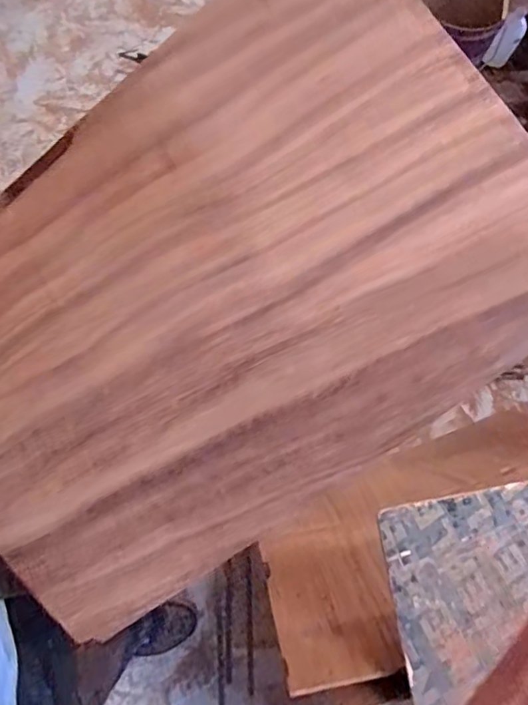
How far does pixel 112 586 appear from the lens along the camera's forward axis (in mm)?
419

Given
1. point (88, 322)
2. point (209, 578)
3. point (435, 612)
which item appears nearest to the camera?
point (88, 322)

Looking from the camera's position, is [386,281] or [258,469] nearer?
[386,281]

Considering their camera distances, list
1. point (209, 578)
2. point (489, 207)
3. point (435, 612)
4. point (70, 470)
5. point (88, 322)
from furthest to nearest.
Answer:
point (209, 578) → point (435, 612) → point (70, 470) → point (88, 322) → point (489, 207)

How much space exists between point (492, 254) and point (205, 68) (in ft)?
0.693

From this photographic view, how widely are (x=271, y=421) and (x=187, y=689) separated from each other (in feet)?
3.490

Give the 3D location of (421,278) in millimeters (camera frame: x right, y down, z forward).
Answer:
(97, -47, 310)

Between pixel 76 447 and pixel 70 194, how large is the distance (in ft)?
0.575

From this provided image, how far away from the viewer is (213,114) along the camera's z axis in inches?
12.07

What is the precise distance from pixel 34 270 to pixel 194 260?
0.371ft

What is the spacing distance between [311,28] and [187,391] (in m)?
0.243

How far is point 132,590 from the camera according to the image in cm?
41.9

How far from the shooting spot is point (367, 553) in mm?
837

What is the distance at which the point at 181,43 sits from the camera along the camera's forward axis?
29.9cm

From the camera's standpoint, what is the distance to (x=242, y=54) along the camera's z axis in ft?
0.957

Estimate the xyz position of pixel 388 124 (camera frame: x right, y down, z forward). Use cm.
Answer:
(7.5, -13.9, 29.1)

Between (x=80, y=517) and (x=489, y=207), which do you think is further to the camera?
(x=80, y=517)

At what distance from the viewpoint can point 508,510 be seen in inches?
22.00

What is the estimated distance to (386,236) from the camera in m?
0.307

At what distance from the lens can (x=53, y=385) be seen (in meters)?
0.374

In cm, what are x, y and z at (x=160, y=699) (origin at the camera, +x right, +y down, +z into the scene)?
(-20.3, 67.5, 120.0)

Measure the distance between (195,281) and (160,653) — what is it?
43.03 inches

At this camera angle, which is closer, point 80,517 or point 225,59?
point 225,59
